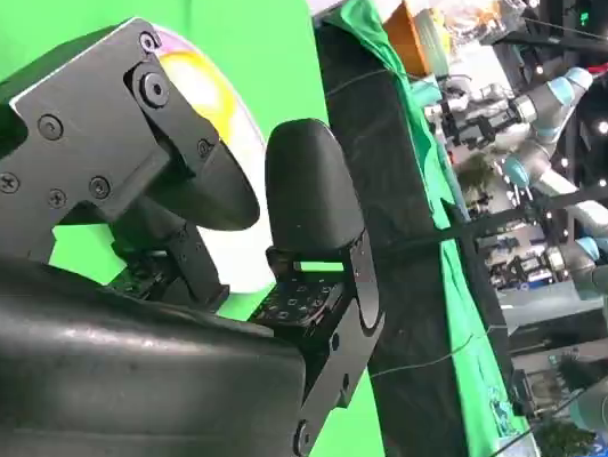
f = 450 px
> What's the 3D distance the spot at (371, 207) to the spot at (256, 161)?
A: 70.9 cm B: 208.0 cm C: 121.4 cm
A: 70.9 cm
> Can you see whether the spot at (254, 242) or the spot at (371, 207) is farther from the camera?
A: the spot at (371, 207) B: the spot at (254, 242)
A: the spot at (371, 207)
> How far back from the lens is the spot at (256, 161)?
A: 25.2 cm B: 10.6 cm C: 16.3 cm D: 39.0 cm
D: 39.0 cm
> distance from camera to the spot at (245, 250)?
A: 68.7 cm B: 33.0 cm C: 15.9 cm D: 143.0 cm
B: 33.0 cm
> How far away does the spot at (256, 147) sit from the point where this was shot?
A: 19.4 cm B: 80.2 cm C: 163.0 cm D: 39.4 cm
D: 39.4 cm
> Estimate, in the real 3D scene, the distance from the spot at (256, 147) to the spot at (254, 242).
A: 4.6 cm B: 9.5 cm
B: 9.5 cm
